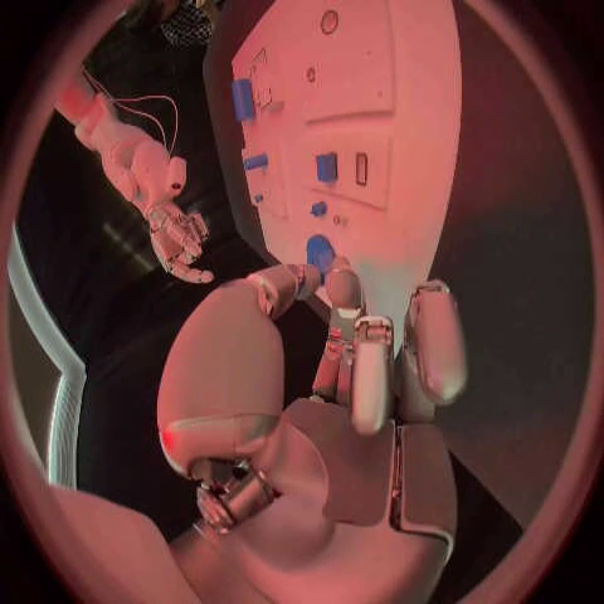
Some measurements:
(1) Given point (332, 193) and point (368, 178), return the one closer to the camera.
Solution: point (368, 178)
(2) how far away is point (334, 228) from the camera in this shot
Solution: 211 millimetres
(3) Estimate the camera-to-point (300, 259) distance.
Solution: 327 millimetres
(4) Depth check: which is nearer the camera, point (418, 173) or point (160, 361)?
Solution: point (418, 173)
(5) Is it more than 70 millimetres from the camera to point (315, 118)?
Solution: yes
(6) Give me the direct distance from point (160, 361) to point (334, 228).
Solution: 1050 millimetres
